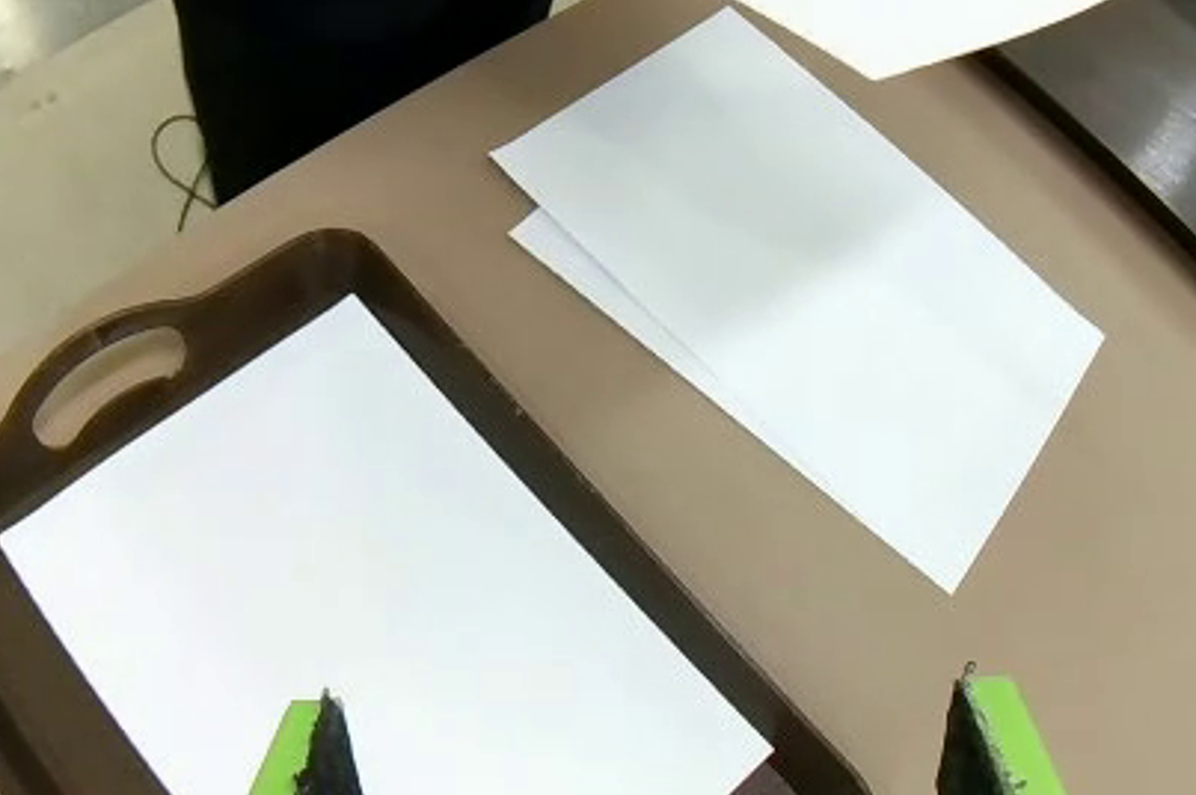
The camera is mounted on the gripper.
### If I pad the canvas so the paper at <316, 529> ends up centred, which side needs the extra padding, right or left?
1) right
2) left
2)

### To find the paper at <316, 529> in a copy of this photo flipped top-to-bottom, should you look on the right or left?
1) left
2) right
1)

